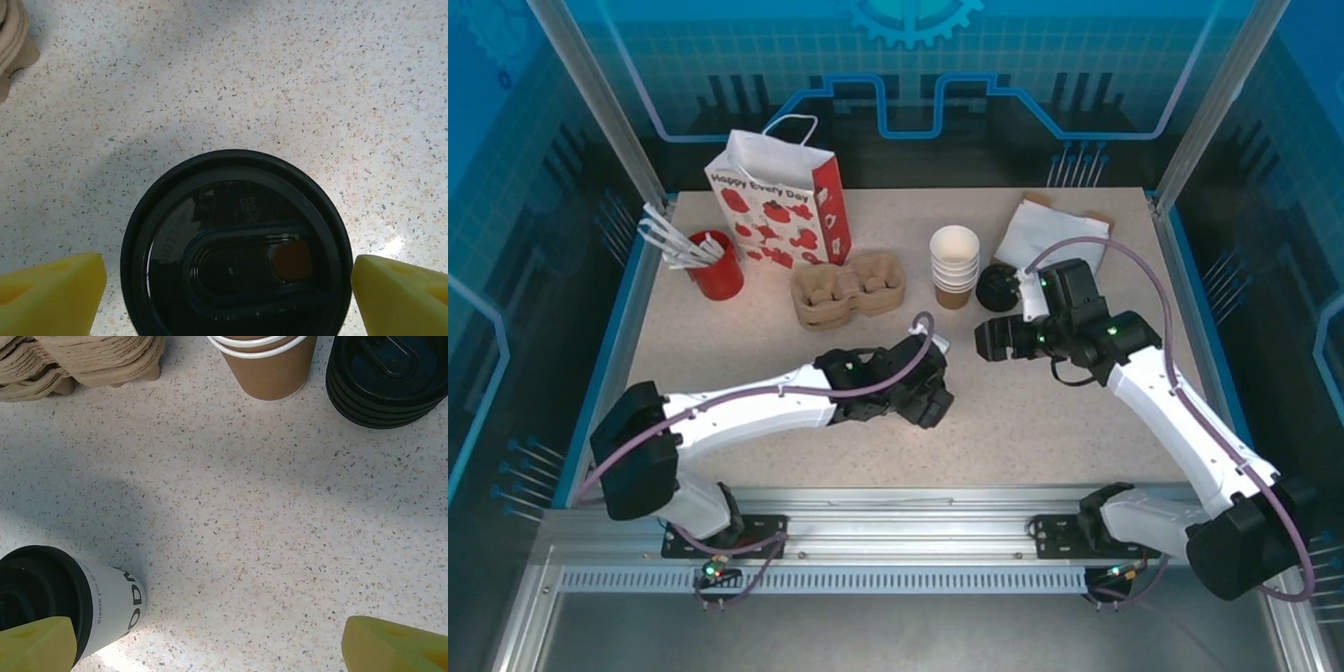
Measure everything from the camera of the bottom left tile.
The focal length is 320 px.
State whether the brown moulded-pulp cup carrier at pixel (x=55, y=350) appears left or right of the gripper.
Left, no doubt.
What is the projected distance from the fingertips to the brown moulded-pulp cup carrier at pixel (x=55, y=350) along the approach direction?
Something like 22.9 cm.
